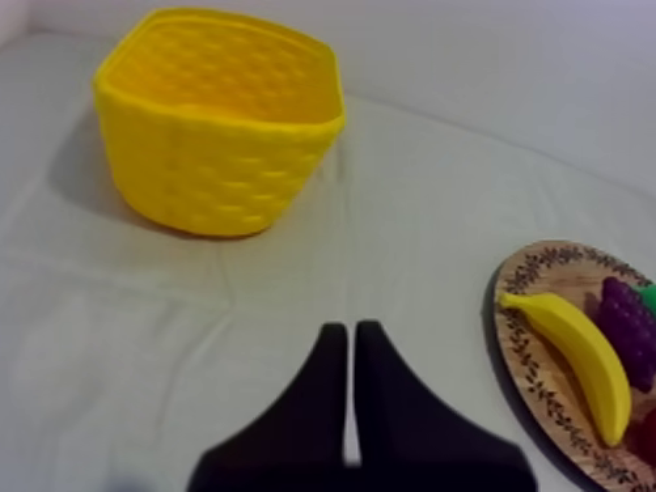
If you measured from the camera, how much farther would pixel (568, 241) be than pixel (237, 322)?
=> ~210 mm
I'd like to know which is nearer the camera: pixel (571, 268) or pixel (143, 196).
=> pixel (143, 196)
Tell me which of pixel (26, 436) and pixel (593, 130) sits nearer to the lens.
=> pixel (26, 436)
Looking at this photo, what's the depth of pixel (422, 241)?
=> ~497 mm
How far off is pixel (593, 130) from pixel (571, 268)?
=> ~291 mm
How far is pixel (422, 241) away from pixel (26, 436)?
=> ~388 mm
